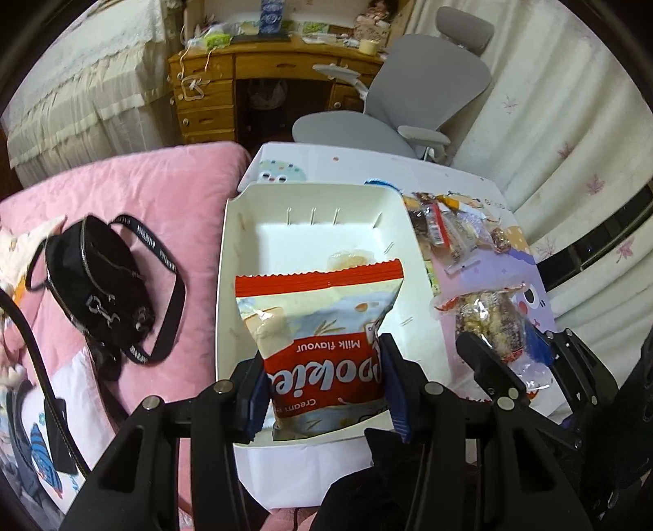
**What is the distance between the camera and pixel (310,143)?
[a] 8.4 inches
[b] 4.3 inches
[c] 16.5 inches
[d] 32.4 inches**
d

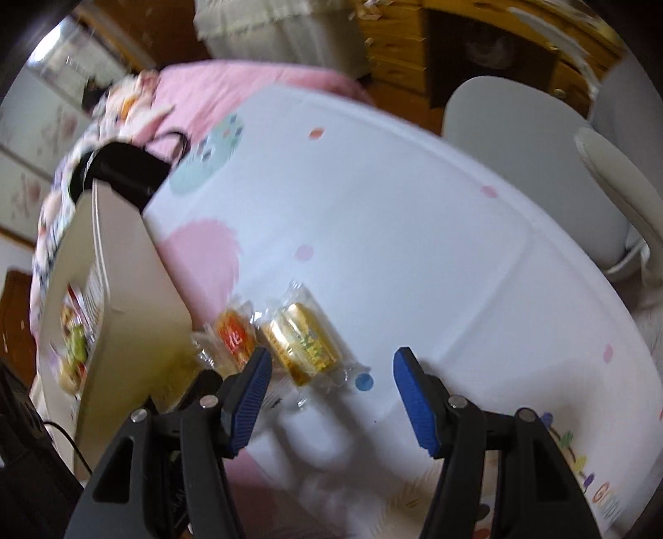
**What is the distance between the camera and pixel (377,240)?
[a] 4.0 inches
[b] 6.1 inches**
b

